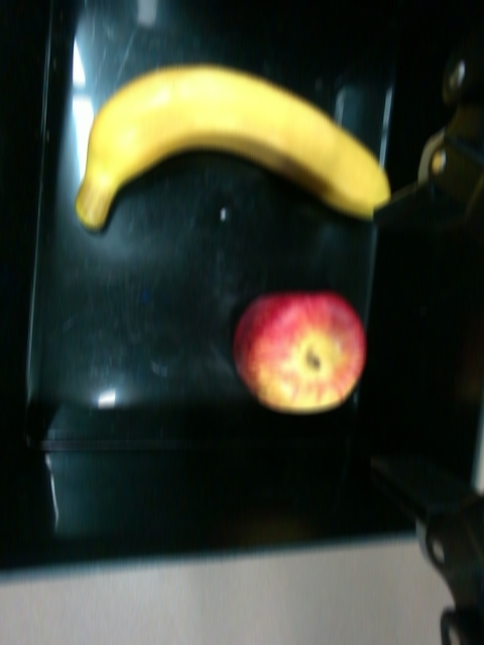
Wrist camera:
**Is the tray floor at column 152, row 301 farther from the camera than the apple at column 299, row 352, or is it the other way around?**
the tray floor

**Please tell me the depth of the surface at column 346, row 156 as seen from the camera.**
22.1 centimetres

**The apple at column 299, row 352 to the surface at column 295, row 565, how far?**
18.7 centimetres

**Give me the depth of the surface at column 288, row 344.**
19.7 centimetres

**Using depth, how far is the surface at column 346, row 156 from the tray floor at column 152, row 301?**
14.1 centimetres

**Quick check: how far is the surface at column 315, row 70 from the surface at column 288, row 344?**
18.6 centimetres

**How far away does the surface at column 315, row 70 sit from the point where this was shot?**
25.3 centimetres

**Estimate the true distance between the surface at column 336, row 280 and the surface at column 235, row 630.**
25.9 centimetres

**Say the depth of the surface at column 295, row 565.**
28.6 centimetres

